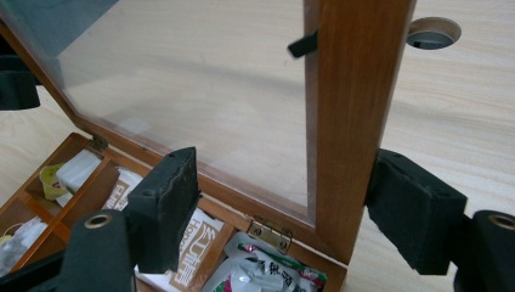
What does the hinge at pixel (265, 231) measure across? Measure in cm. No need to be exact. I'd put it at 1 centimeter.
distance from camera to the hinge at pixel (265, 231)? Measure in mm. I'd say 146 millimeters.
